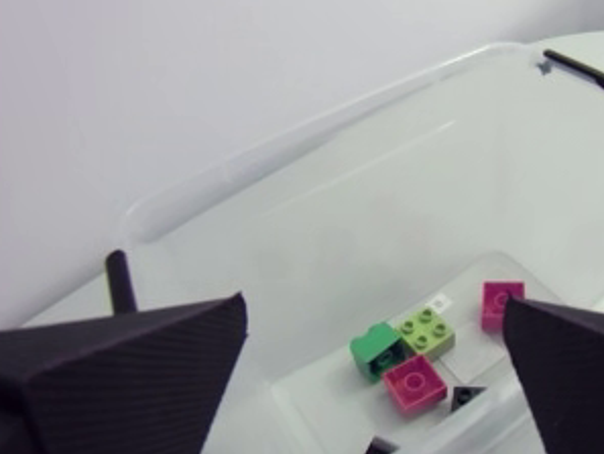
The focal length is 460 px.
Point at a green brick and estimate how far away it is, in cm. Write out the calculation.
Location: (381, 353)
Opposite edges: (356, 366), (397, 336)
Size in the image = √((397 − 356)² + (366 − 336)²) = 51 px
Physical size ≈ 3.4 cm
Depth = focal length × physical size / size in the image = 460 × 3.4 / 51 = 30.7 cm
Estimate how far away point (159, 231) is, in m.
0.23
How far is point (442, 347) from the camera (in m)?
0.31
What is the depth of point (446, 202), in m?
0.33
